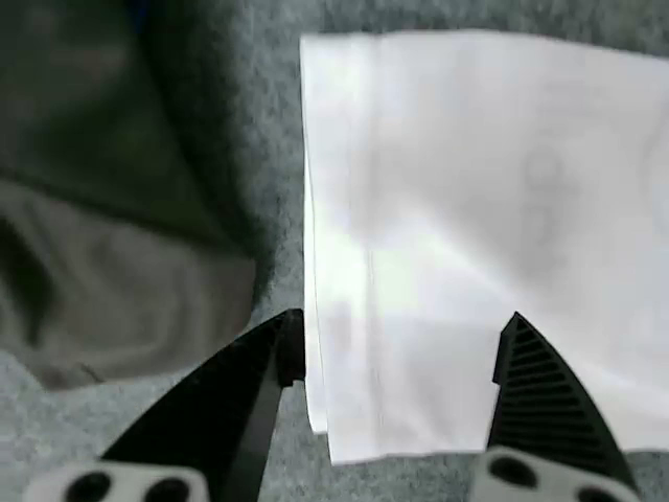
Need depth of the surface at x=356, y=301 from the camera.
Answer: Approximately 15.8 cm
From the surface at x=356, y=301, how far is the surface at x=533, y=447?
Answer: Approximately 8.3 cm
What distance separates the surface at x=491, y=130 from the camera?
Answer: Approximately 13.6 cm
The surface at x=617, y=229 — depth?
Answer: Approximately 14.9 cm
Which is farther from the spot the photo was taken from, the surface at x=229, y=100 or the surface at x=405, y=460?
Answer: The surface at x=405, y=460
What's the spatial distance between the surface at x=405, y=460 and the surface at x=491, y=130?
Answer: Approximately 13.7 cm
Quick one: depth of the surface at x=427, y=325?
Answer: Approximately 16.3 cm
